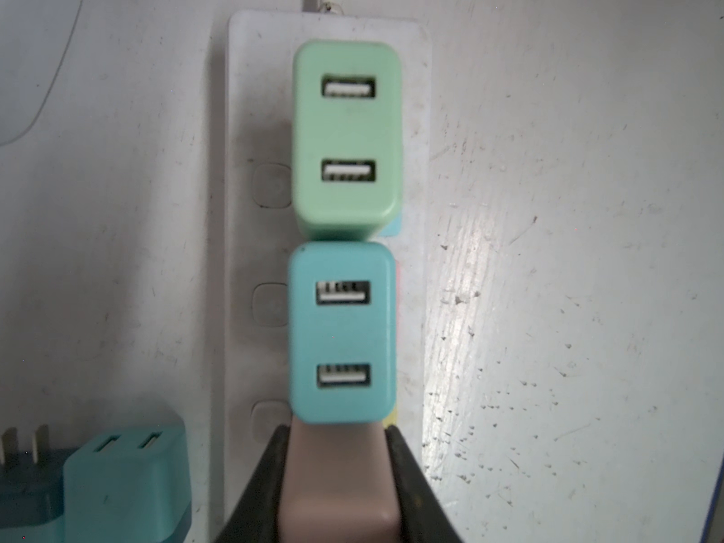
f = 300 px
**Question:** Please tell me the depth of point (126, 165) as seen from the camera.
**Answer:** 5.1 inches

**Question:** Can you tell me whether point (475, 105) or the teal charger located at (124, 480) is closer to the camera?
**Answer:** the teal charger located at (124, 480)

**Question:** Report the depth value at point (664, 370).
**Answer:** 6.8 inches

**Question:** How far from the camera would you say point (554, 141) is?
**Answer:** 6.2 inches

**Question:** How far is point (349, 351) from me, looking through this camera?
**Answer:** 2.8 inches

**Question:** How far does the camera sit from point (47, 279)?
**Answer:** 5.0 inches

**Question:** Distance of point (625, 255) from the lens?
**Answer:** 6.5 inches

